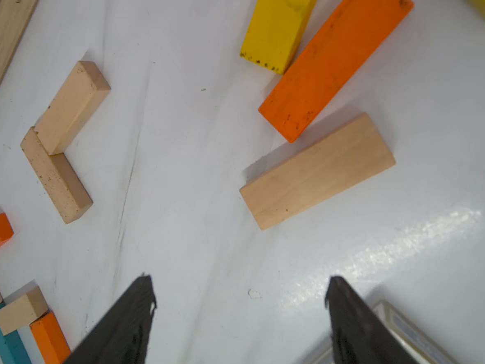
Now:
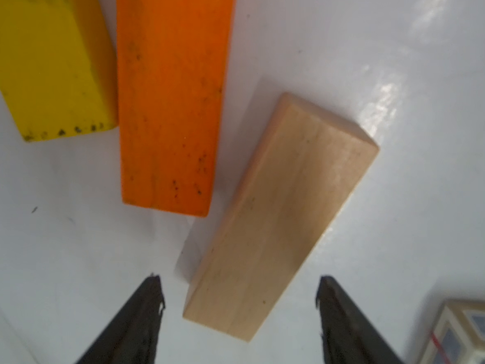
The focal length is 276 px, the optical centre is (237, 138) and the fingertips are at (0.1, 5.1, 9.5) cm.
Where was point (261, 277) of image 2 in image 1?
[294, 194]
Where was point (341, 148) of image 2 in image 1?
[377, 150]
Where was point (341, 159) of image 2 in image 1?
[374, 154]
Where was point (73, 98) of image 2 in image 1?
[275, 51]
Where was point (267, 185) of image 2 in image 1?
[331, 145]
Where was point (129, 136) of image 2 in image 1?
[285, 82]
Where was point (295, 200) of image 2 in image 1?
[339, 162]
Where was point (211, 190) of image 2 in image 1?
[301, 132]
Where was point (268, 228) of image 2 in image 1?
[317, 168]
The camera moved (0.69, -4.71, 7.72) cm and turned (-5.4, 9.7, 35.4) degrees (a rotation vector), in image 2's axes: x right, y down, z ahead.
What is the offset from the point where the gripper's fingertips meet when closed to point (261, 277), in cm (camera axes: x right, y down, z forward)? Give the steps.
Match in image 1: (294, 194)
Lens distortion: small
With the camera's turn undone = (294, 194) rotated by (5.4, -9.7, -35.4) degrees = (262, 140)
Shift in y = 140 - 277 = -137 px
Pixels from centre = 140 - 138 = 2 px
Depth = (focal length * move down - pixels from centre * move ahead) / shift = (276 * (-4.71) - 2 * 7.72) / (-137) = (-1299.96 - 15.44) / (-137) = -1315.4 / (-137) = 9.6 cm
Right of the camera ≈ 0.8 cm
Down from the camera ≈ 4.5 cm
Offset = (right, down, depth) - fingertips = (0.8, 4.5, 9.6) - (0.1, 5.1, 9.5) = (0.7, -0.6, 0.1) cm
Would the fingertips close on that exact spot? yes
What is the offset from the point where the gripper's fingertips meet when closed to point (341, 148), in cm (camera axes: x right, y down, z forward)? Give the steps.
Match in image 1: (377, 150)
Lens distortion: small
With the camera's turn undone = (377, 150) rotated by (5.4, -9.7, -35.4) degrees = (301, 60)
Shift in y = 60 - 148 = -88 px
Pixels from centre = 60 - 138 = -78 px
Depth = (focal length * move down - pixels from centre * move ahead) / shift = (276 * (-4.71) - (-78) * 7.72) / (-88) = (-1299.96 - (-602.16)) / (-88) = -697.8 / (-88) = 7.9 cm
Right of the camera = (x - centre x) * depth / focal length = (341 - 237) * 7.9 / 276 = 3.0 cm
Down from the camera = (y - centre y) * depth / focal length = (148 - 138) * 7.9 / 276 = 0.3 cm
Offset = (right, down, depth) - fingertips = (3.0, 0.3, 7.9) - (0.1, 5.1, 9.5) = (2.9, -4.8, -1.6) cm
Would the fingertips close on that exact spot? no
